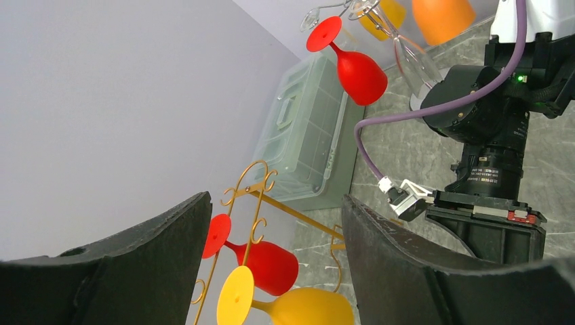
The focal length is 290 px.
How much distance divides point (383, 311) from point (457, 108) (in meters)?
0.255

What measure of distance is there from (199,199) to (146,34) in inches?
29.60

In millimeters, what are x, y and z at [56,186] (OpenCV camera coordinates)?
(-460, 44, 579)

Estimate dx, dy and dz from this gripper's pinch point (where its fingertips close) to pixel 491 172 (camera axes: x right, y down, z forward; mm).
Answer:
(215, -9, 147)

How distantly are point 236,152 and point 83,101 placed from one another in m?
0.372

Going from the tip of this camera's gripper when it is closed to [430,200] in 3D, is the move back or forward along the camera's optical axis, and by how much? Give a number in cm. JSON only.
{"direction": "forward", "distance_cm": 18.2}

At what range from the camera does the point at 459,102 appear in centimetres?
27.4

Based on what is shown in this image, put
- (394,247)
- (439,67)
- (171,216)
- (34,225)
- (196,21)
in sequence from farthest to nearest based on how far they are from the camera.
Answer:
1. (196,21)
2. (439,67)
3. (34,225)
4. (171,216)
5. (394,247)

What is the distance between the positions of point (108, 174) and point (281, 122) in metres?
0.421

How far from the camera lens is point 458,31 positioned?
1.588 ft

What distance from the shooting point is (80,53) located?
63.8cm

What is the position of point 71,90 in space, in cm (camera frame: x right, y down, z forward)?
(-46.0, -15.9, 61.9)

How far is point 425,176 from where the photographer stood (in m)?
0.618

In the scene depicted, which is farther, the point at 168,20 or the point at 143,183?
the point at 168,20

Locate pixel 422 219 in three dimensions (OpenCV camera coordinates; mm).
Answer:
(269, 108, 576)

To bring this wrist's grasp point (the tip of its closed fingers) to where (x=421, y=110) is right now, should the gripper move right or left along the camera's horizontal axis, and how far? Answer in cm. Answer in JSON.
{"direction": "right", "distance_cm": 14.2}

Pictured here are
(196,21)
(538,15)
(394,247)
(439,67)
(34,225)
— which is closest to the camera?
(394,247)

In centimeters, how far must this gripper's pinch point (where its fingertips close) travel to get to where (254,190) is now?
31.4

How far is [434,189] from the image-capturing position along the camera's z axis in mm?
589

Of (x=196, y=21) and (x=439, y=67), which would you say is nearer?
(x=439, y=67)

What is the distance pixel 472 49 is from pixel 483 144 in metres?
0.513

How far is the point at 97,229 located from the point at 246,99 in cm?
50.1

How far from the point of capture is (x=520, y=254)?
271mm

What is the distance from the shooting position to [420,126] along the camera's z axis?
0.689m

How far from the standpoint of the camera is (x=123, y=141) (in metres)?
0.660

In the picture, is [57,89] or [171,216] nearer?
[171,216]

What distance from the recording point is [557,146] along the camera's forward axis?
45.9cm
